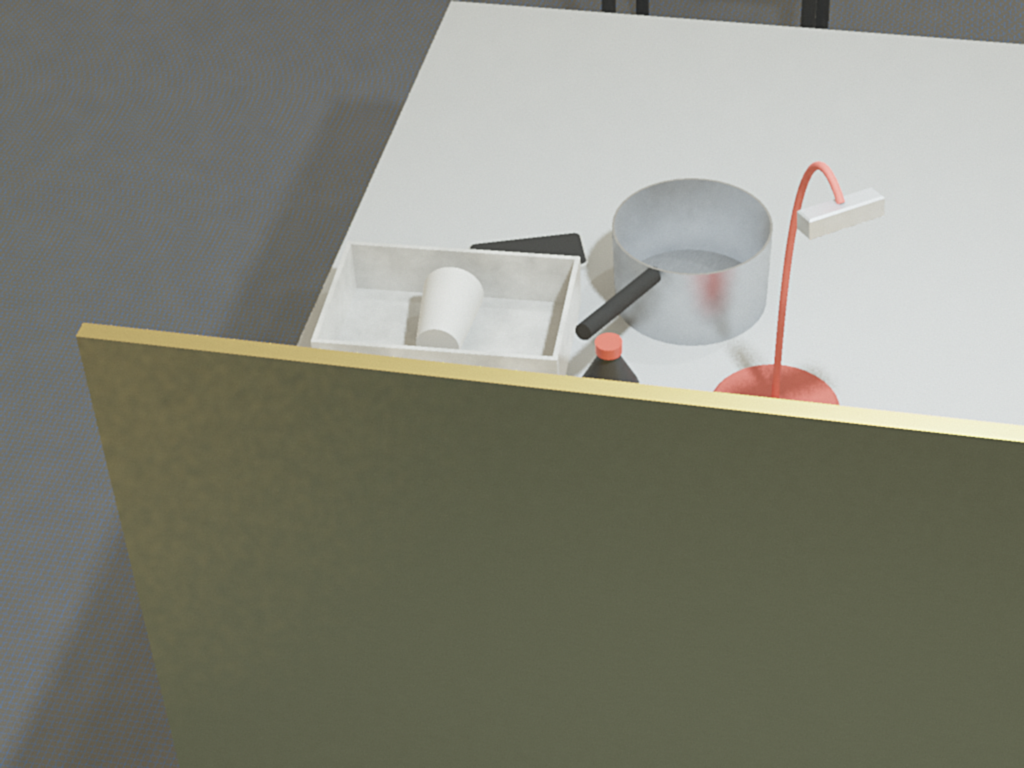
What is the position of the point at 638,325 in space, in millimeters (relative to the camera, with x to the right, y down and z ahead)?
(159, -73, 2527)

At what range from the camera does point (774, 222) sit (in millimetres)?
2693

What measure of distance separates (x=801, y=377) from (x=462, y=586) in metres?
0.62

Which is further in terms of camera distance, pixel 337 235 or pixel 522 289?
pixel 337 235

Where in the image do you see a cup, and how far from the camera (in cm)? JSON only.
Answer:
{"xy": [448, 308], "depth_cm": 247.3}

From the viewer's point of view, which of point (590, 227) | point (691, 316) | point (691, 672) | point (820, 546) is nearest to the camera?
point (820, 546)

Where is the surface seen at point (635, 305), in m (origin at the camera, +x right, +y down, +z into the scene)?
(0.154, -0.098, 2.509)

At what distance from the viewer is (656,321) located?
2.50 metres

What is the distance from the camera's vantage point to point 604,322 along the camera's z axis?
92.40 inches

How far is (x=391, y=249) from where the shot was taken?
2.57m

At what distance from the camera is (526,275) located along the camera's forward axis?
100.77 inches

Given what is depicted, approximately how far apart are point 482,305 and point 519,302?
4.8cm

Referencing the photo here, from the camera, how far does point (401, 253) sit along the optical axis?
2569 mm

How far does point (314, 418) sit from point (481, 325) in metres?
0.69

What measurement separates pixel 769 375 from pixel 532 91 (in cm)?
72.3

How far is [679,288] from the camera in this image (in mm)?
2449

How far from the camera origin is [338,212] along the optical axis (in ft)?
12.76

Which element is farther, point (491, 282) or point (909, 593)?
point (491, 282)
